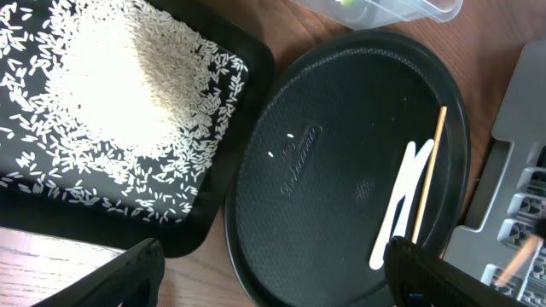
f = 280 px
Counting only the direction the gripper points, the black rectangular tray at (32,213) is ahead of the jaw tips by 9cm.
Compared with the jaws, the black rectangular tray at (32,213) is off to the left.
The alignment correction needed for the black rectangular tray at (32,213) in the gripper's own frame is 17cm to the left and 5cm down.
